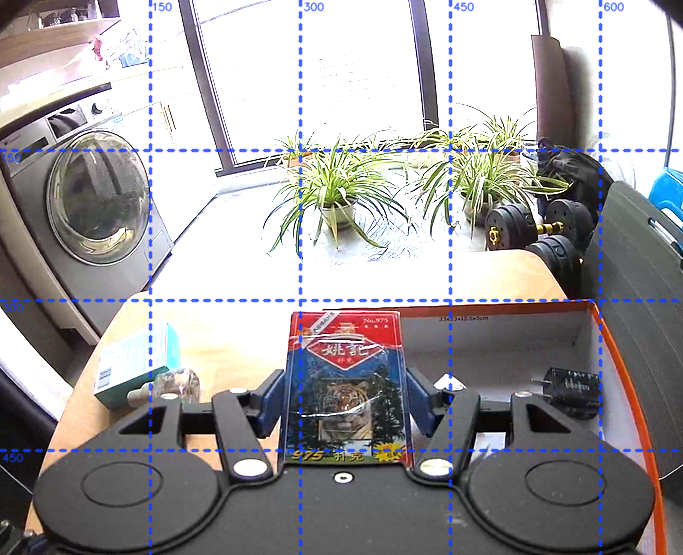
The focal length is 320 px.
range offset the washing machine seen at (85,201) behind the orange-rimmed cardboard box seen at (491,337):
20 inches
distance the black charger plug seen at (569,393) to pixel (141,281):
52 inches
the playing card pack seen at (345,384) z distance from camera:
5 inches
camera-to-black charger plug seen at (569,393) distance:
7 inches
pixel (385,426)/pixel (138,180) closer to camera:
Pixel (385,426)
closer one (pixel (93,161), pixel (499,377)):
Pixel (499,377)
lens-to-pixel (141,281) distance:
42 inches
